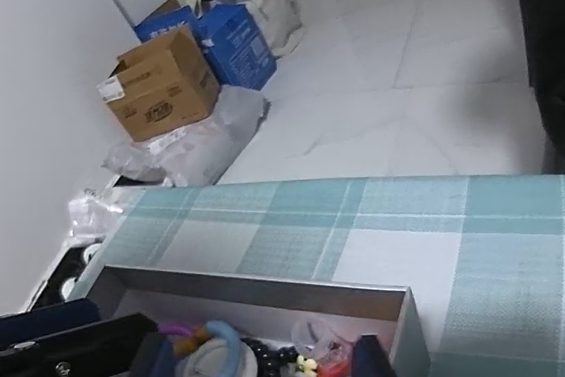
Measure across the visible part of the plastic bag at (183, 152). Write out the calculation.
Real size ≈ 42.3 cm
Opposite edges: (136, 179), (267, 107)
Size in pixels = √((267 - 136)² + (179 - 107)²) = 149 px
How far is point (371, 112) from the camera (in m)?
1.056
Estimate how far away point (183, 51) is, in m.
1.056
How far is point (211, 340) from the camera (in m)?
0.224
